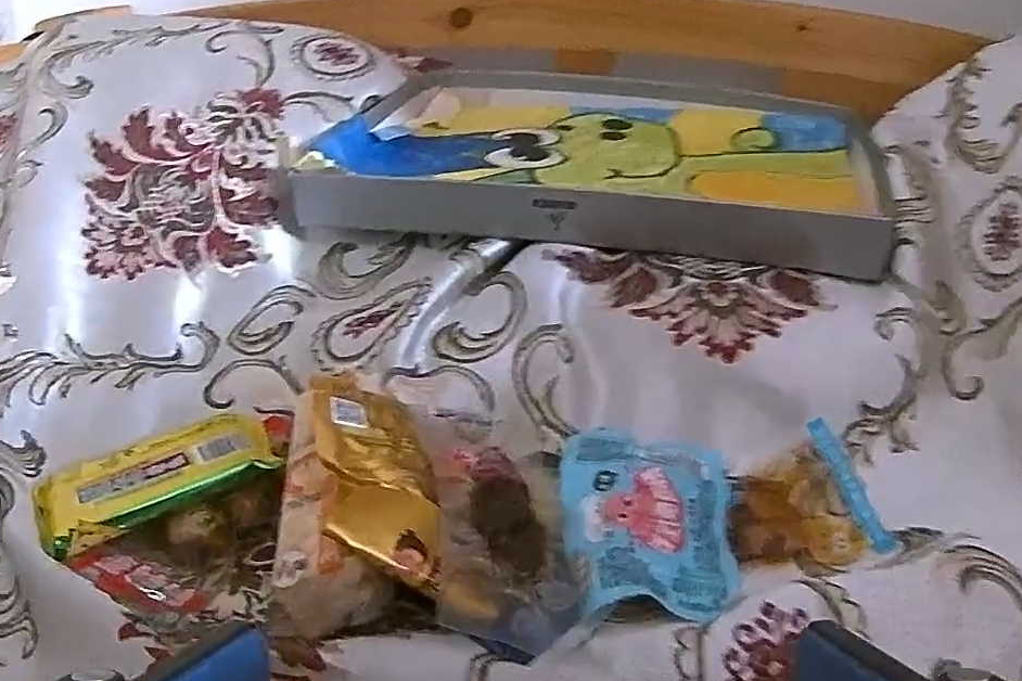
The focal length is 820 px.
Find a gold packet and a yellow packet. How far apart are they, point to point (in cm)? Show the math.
Gold packet: at (380, 505), depth ≈ 26.7 cm
Yellow packet: at (97, 500), depth ≈ 30.0 cm
Difference across the image ≈ 12.9 cm
Depth difference = 30.0 - 26.7 = 3.3 cm
Distance = √(difference across the image² + depth difference²) = √(12.9² + 3.3²) = 13.3 cm
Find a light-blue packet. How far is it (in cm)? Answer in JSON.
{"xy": [644, 510], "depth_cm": 29.0}
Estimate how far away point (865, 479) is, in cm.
33.4
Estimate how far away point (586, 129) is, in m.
0.605
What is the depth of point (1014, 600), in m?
0.234
